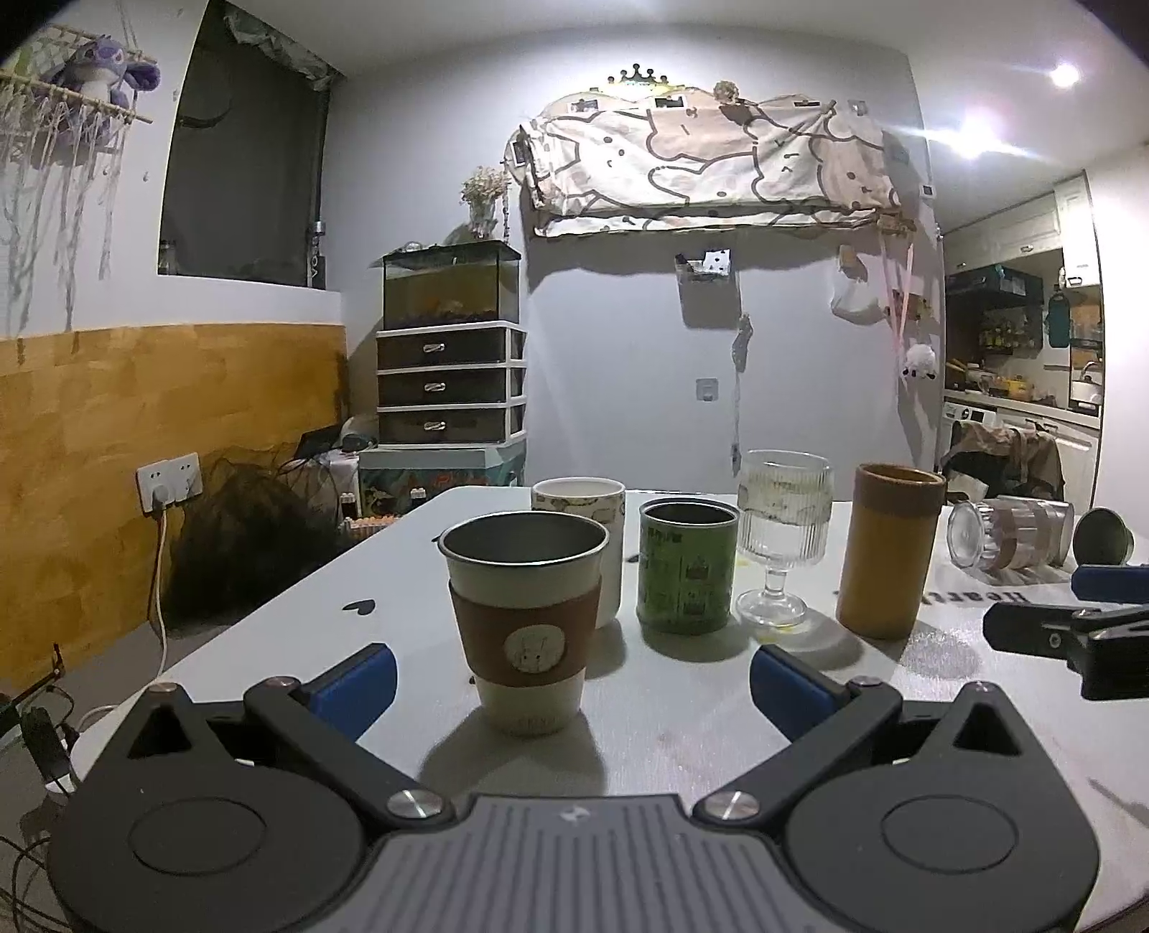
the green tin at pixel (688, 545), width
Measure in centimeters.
6.8 cm, roughly.

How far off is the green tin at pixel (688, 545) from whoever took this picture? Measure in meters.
0.360 m or so.

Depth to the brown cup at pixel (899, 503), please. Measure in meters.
0.323 m.

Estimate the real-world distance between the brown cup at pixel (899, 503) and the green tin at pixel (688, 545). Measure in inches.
I'd say 6.1 in.

